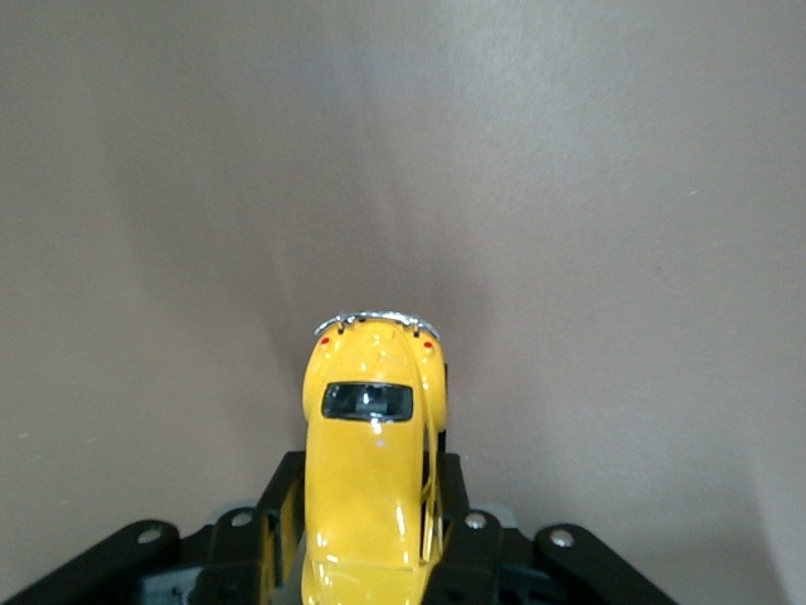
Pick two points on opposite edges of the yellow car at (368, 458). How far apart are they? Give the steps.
Real size ≈ 3.9 cm
Edge pixels: (306, 458), (434, 459)
Size in the image = √((434 - 306)² + (459 - 458)²) = 128 px
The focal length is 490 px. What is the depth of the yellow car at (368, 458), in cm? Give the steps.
Depth = focal length · real size / size in the image = 490 · 3.9 / 128 = 14.9 cm
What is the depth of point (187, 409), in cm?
21.3
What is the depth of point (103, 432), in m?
0.221
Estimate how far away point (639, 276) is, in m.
0.181
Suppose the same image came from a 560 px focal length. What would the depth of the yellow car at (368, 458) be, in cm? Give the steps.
Depth = focal length · real size / size in the image = 560 · 3.9 / 128 = 17.1 cm
